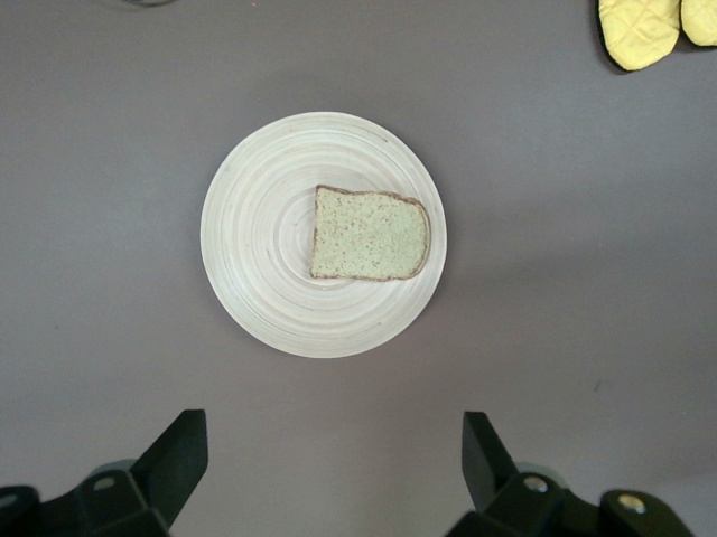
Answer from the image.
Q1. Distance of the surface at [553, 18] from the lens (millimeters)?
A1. 546 mm

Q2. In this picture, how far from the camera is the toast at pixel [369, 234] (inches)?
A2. 21.2 in

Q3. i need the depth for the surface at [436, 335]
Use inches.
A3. 23.7 in

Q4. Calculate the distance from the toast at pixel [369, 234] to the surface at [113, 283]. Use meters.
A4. 0.347 m

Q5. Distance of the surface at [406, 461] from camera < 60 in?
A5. Yes

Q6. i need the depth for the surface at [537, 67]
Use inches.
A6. 21.8 in

